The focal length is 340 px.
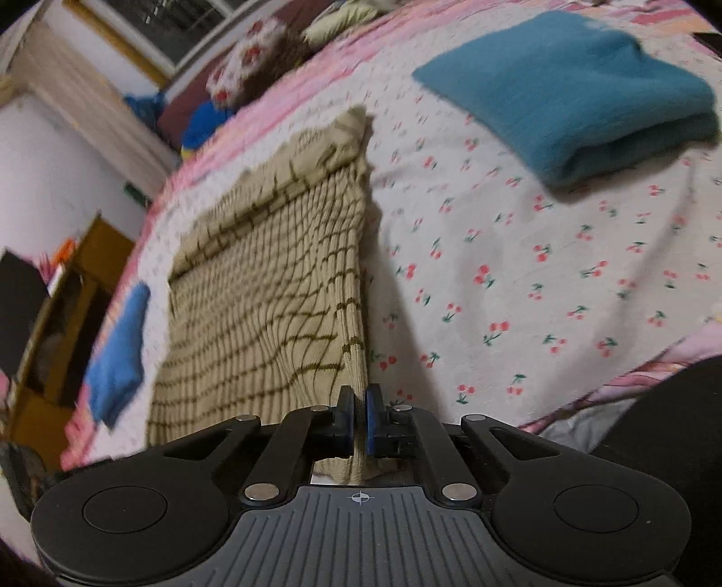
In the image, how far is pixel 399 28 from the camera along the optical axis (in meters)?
0.657

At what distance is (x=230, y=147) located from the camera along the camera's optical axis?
32.94 inches

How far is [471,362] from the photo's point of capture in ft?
0.648

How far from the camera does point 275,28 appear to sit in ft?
4.054

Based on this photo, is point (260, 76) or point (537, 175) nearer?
point (537, 175)

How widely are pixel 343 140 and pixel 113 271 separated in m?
1.550

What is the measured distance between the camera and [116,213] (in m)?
1.961

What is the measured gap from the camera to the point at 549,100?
0.177m

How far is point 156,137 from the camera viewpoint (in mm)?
1905

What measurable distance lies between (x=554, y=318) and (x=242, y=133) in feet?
3.220

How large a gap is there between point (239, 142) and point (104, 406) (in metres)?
0.739

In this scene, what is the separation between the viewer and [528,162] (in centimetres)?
20.7

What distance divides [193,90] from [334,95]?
1.948 meters

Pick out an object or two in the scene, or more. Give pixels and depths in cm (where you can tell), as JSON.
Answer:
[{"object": "folded teal garment", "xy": [573, 90], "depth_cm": 16.7}, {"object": "wooden cabinet", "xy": [68, 325]}]

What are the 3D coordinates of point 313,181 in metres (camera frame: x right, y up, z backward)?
(-0.057, 0.152, -0.369)

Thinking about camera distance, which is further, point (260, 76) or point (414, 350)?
point (260, 76)

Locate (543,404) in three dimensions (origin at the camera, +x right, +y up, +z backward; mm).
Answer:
(98, -50, -160)
